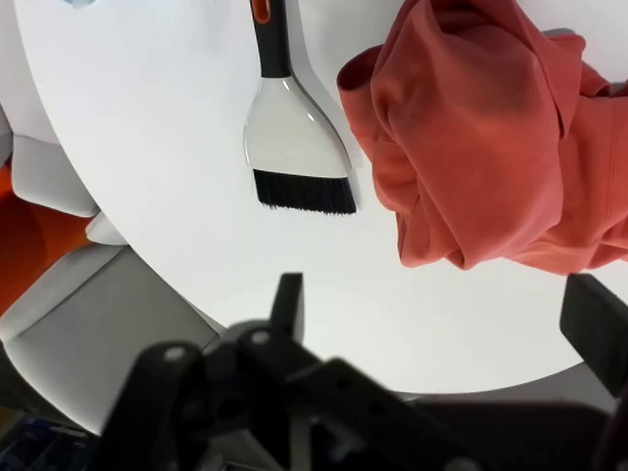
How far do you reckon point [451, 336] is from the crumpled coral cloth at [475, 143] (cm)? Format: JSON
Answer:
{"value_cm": 42}
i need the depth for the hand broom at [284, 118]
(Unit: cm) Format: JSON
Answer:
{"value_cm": 58}
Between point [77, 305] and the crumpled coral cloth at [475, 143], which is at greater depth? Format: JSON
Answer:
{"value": "point [77, 305]"}
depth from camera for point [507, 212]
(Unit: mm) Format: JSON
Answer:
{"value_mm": 383}
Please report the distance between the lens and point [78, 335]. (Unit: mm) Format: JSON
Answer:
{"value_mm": 1313}
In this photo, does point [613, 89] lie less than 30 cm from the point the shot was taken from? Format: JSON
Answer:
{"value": false}
